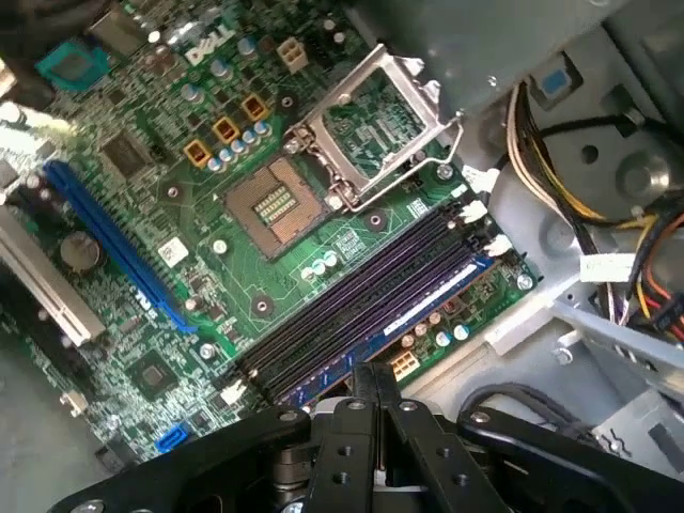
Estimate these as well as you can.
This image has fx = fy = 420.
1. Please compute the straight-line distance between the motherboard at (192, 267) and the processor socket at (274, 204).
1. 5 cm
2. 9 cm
1
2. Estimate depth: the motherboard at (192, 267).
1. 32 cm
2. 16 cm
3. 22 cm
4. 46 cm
3
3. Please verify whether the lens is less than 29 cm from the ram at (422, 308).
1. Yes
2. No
1
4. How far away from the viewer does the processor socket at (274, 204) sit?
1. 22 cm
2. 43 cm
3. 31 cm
1
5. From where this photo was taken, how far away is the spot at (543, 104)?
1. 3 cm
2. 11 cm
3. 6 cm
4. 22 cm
4
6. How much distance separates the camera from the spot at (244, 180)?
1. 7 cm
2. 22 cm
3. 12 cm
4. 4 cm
2
